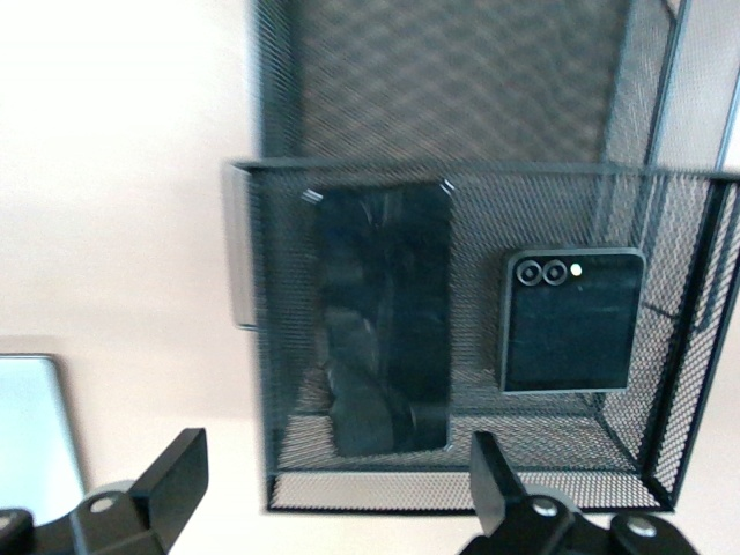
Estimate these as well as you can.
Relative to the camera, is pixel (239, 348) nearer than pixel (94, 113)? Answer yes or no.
No
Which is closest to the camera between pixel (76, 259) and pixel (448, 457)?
pixel (448, 457)
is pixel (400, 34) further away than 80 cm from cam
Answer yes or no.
No
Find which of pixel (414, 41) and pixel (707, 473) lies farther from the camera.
My answer is pixel (707, 473).
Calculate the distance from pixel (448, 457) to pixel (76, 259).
It comes to 32.7 cm.
